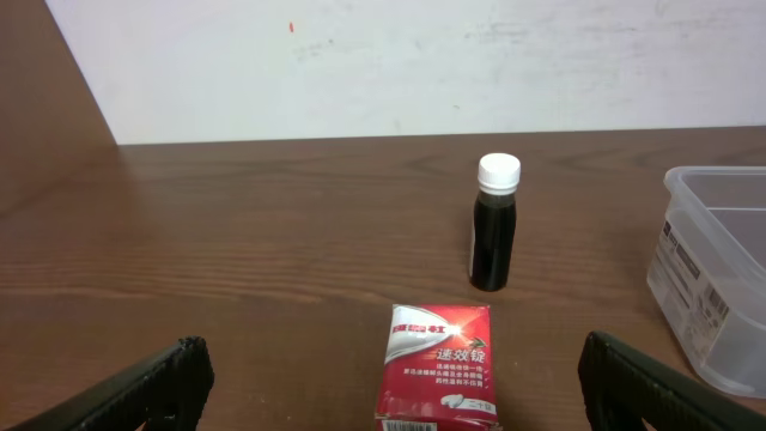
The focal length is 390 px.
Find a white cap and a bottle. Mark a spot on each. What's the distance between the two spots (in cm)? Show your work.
White cap: at (498, 165), depth ≈ 27.4 cm
Bottle: at (493, 208), depth ≈ 28.9 cm
Difference across the image ≈ 3.0 cm
Depth difference = 28.9 - 27.4 = 1.5 cm
Total distance = √(difference across the image² + depth difference²) = √(3.0² + 1.5²) = 3.4 cm
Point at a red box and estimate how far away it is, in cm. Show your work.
Location: (437, 389)
Edges: (385, 368), (491, 368)
Size in the image = 491 - 385 = 106 px
Physical size ≈ 5.6 cm
Distance = focal length × physical size / size in the image = 390 × 5.6 / 106 = 20.6 cm
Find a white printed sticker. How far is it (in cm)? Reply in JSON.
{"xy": [700, 311], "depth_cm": 23.8}
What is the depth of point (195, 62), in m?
0.559
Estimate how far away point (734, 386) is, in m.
0.242
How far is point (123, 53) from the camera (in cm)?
56.0
